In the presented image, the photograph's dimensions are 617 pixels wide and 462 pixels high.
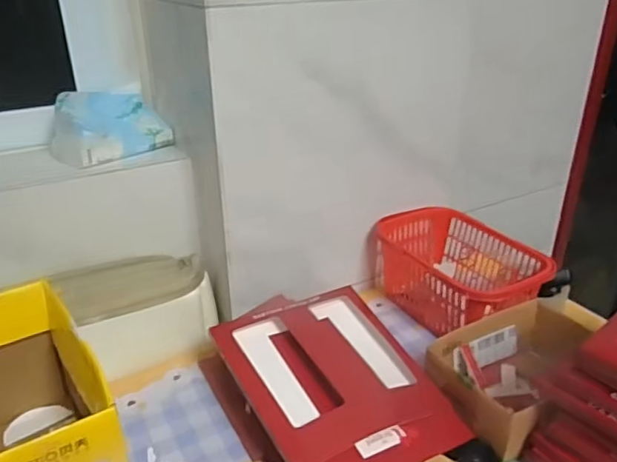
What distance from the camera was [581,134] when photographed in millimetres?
1115

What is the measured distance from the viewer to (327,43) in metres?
0.651

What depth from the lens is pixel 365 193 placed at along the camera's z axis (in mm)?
760

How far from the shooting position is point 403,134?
2.444 feet

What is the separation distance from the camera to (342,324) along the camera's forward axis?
66.0cm

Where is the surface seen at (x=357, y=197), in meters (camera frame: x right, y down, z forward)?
(0.068, -0.046, 0.757)

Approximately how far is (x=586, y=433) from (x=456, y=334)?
0.181 metres

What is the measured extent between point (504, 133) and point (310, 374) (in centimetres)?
72.5

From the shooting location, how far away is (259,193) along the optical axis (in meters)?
0.686

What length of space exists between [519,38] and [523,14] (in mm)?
42

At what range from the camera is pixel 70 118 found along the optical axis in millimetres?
649

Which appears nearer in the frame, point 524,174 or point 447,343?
point 447,343

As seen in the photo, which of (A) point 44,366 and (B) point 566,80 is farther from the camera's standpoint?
(B) point 566,80

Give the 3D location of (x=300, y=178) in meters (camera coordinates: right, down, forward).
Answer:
(-0.010, -0.068, 0.711)

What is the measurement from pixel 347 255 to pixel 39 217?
0.399 metres

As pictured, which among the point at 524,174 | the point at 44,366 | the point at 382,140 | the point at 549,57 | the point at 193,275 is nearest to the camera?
the point at 44,366

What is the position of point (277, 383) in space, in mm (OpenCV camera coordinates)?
(-31, 154, 557)

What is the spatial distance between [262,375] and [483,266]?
0.386 m

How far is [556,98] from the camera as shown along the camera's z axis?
1077mm

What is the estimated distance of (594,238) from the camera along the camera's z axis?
1590 mm

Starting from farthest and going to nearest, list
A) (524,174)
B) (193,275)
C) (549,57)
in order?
(524,174)
(549,57)
(193,275)

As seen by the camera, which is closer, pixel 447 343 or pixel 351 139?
pixel 447 343

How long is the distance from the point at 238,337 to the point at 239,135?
23.1 centimetres
